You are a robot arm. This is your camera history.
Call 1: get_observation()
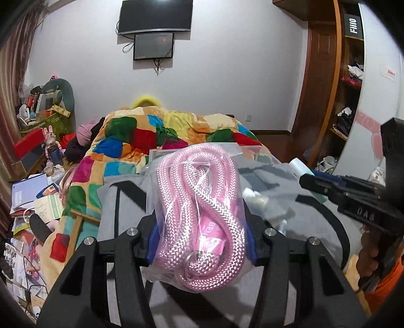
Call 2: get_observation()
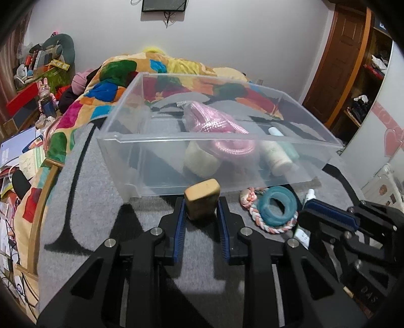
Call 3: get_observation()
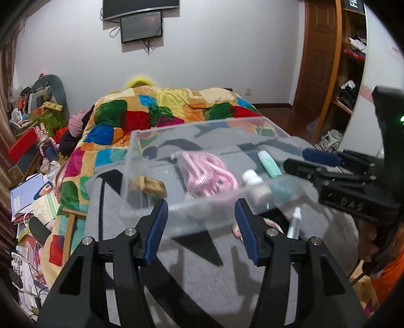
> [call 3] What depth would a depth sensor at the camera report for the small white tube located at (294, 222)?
Looks like 17.2 cm.
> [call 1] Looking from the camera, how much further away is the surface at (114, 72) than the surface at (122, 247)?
It's 114.2 cm farther away.
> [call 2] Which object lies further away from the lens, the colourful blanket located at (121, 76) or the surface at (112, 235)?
The colourful blanket located at (121, 76), it's more distant.
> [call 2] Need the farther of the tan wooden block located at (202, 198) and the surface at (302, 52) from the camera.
I think the surface at (302, 52).
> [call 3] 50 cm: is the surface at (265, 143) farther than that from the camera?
no
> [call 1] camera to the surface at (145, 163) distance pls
Approximately 61.2 cm.
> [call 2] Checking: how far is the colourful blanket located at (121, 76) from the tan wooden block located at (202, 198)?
approx 61.7 cm
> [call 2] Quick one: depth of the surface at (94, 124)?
20.4 cm from the camera.
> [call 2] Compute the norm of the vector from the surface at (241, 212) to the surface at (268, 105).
The distance is about 21.3 cm.
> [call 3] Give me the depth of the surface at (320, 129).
It's 112.2 cm away.
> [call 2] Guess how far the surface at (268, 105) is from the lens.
Close to 25.6 cm.
